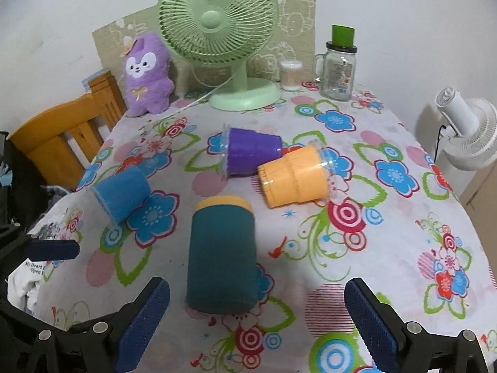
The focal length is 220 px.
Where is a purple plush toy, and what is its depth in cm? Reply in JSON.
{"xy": [147, 74], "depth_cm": 41.0}
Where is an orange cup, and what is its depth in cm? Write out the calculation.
Position in the image: (295, 178)
Edges: (261, 185), (327, 169)
Size in pixels = sqrt((327 - 261)**2 + (185 - 169)**2) = 68 px
Physical size ~ 7.5 cm
Distance = focal length * physical size / size in pixels = 220 * 7.5 / 68 = 24.3 cm
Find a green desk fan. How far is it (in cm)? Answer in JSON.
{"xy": [222, 38], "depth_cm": 28.5}
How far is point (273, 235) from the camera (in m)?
0.260
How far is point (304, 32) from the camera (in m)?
0.430
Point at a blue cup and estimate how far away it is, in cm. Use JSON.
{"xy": [123, 192], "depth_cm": 25.9}
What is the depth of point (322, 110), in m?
0.433
